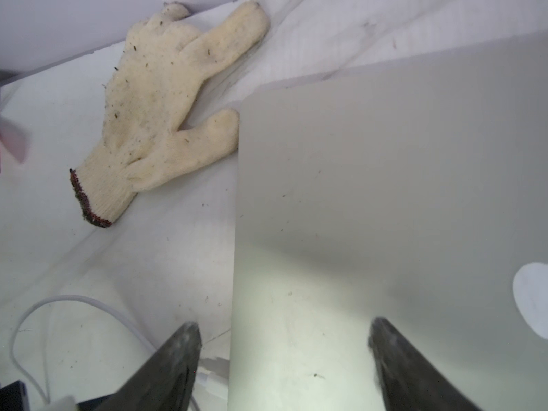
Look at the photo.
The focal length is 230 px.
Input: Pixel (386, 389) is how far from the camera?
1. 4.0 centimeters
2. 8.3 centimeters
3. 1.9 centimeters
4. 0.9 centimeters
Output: 2. 8.3 centimeters
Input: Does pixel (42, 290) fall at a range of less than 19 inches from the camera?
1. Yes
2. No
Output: 1. Yes
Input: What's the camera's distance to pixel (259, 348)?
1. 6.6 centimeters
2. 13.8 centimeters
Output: 2. 13.8 centimeters
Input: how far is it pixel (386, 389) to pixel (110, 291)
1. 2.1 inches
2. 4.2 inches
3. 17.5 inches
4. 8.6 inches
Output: 4. 8.6 inches
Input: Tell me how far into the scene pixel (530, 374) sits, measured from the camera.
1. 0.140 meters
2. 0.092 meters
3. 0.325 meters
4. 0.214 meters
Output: 2. 0.092 meters
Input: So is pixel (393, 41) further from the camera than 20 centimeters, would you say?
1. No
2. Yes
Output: 1. No
